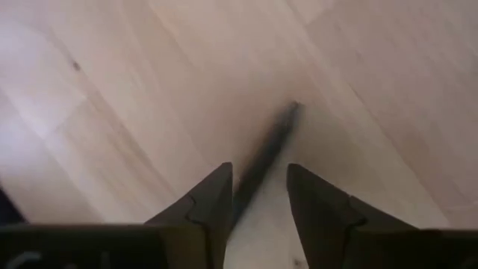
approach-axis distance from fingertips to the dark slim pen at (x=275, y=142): 6 millimeters
